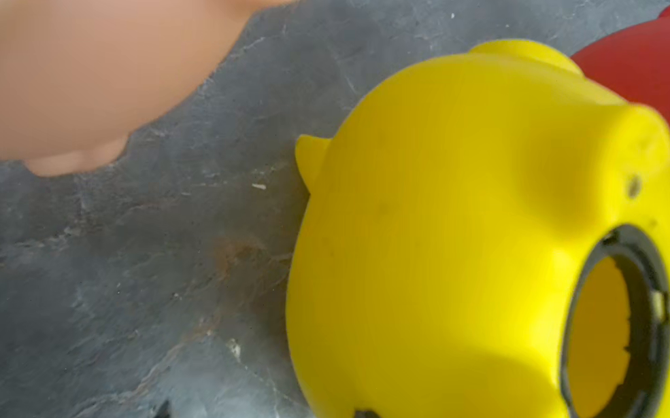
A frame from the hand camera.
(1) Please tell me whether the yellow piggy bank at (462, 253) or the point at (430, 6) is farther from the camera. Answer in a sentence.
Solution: Comparing how far the yellow piggy bank at (462, 253) and the point at (430, 6) are from the camera, the farther is the point at (430, 6).
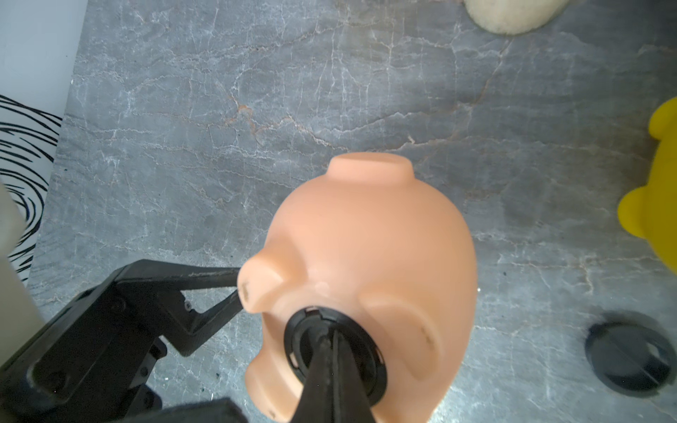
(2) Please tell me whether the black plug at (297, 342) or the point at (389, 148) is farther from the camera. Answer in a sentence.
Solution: Comparing how far the black plug at (297, 342) and the point at (389, 148) are from the camera, the farther is the point at (389, 148).
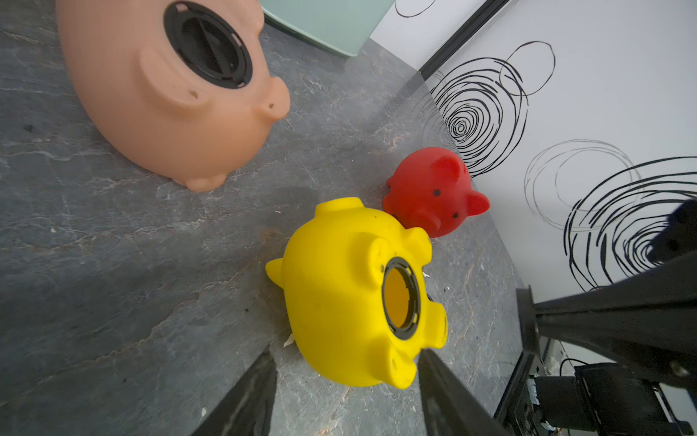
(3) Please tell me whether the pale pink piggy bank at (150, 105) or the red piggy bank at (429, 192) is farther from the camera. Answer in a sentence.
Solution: Comparing how far the pale pink piggy bank at (150, 105) and the red piggy bank at (429, 192) are from the camera, the farther is the red piggy bank.
